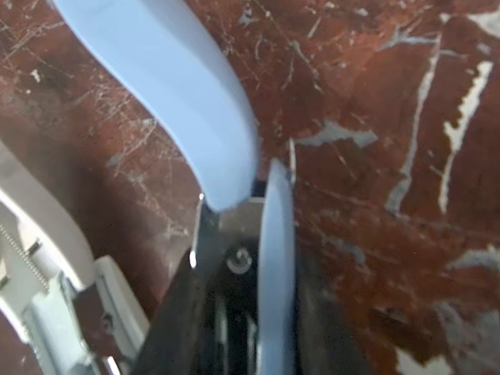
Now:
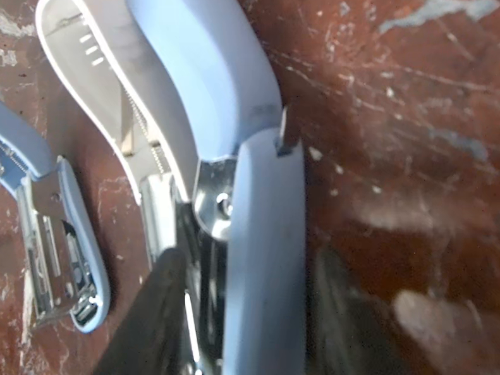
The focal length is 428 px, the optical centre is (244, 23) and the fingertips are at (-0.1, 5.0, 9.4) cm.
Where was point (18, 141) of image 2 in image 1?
out of view
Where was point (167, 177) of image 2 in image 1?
[54, 284]
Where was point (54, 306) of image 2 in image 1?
out of view
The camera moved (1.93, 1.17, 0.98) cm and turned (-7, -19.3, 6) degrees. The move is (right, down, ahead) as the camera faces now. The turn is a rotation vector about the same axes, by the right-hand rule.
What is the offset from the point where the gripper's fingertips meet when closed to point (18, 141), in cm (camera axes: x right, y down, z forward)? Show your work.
In image 1: out of view, so can't triangulate
Depth by eye ≈ 17.1 cm
Right of the camera ≈ -9.0 cm
Down from the camera ≈ 4.4 cm
From the fingertips = (right, down, depth) - fingertips = (-9.0, 4.4, 17.1) - (-0.1, 5.0, 9.4) = (-8.9, -0.6, 7.7) cm
Between the fingers? no
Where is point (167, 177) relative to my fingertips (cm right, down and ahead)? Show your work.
In image 1: (54, 284)
Lens distortion: small
Corrected for the turn = (54, 284) rotated by (7, 19.3, -6) degrees = (237, 210)
Disparity in x = 237 - 167 = 70 px
Pixels from centre = 237 - 244 = -7 px
Depth = (focal length * move right - pixels from centre * move ahead) / disparity = (428 * 1.93 - (-7) * 0.98) / 70 = (826.04 - (-6.86)) / 70 = 832.9 / 70 = 11.9 cm
Right of the camera ≈ -2.1 cm
Down from the camera ≈ 4.0 cm
From the fingertips = (right, down, depth) - fingertips = (-2.1, 4.0, 11.9) - (-0.1, 5.0, 9.4) = (-2.0, -1.0, 2.5) cm
Between the fingers? no
